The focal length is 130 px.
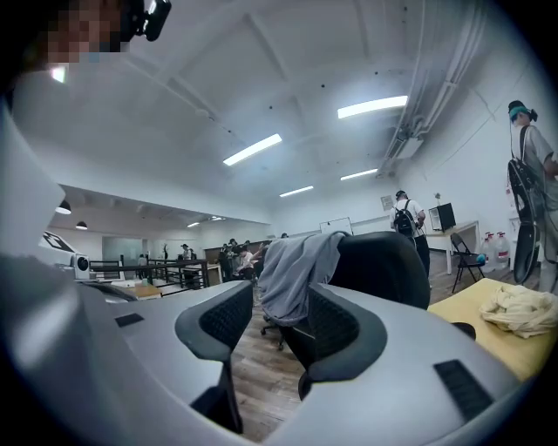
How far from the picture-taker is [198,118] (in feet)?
6.579

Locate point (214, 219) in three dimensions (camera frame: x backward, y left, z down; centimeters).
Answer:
(-529.5, 278.2, -2.9)

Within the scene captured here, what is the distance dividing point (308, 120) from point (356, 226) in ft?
12.721

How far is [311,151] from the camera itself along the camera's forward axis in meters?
3.515

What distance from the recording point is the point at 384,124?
233.5 centimetres

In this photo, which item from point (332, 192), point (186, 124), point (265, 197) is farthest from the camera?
point (265, 197)

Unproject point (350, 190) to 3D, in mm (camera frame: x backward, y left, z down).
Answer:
(-4694, -2719, -1179)

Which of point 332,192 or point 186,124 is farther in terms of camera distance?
point 332,192

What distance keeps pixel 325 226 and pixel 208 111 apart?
4.962 metres

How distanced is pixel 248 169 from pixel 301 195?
243.5 centimetres

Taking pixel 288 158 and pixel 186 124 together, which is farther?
pixel 288 158

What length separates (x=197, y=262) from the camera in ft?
9.552

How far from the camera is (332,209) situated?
491.0cm

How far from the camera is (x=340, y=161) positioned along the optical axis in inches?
157.55

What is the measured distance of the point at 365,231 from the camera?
4.350 metres

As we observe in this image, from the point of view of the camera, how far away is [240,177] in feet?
14.242

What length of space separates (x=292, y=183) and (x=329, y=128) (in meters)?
2.642
